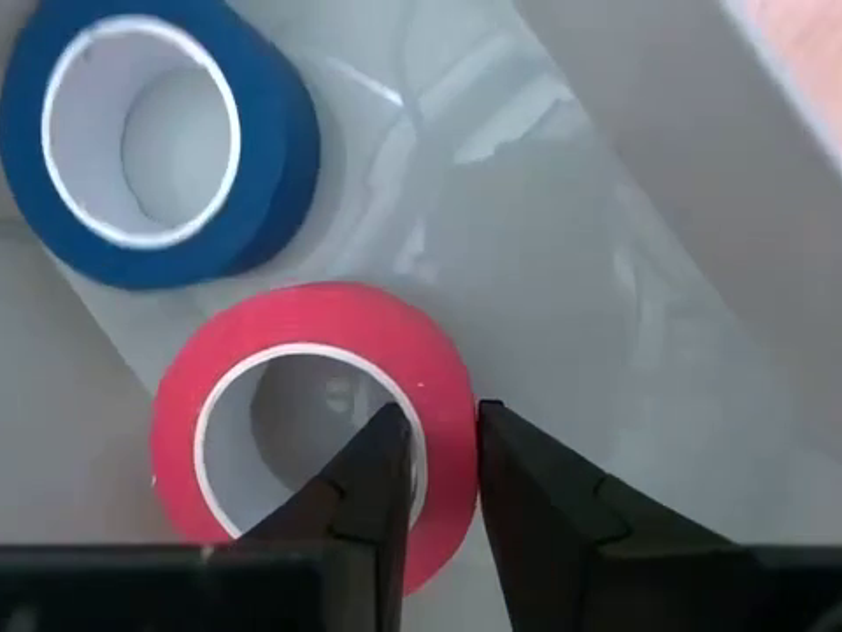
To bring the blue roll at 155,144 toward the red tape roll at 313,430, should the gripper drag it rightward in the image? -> yes
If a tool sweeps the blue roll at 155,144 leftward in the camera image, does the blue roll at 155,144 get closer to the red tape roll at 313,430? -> no
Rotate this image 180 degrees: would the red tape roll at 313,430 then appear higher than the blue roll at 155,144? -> yes
